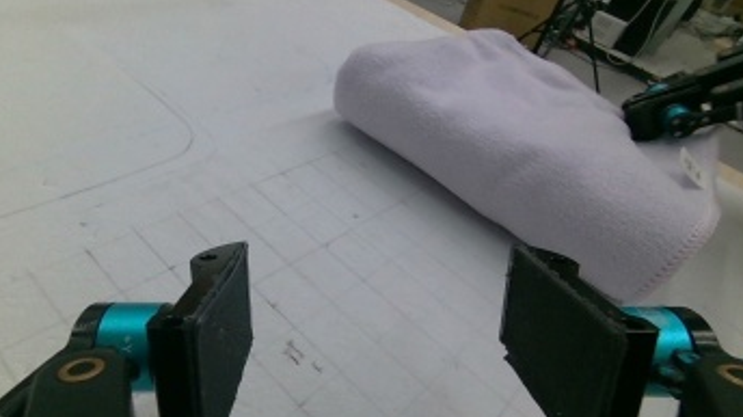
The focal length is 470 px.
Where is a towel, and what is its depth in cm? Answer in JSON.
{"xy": [521, 137], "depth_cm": 21.7}
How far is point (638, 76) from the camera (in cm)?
277.0
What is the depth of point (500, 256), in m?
0.229
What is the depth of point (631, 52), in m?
2.801
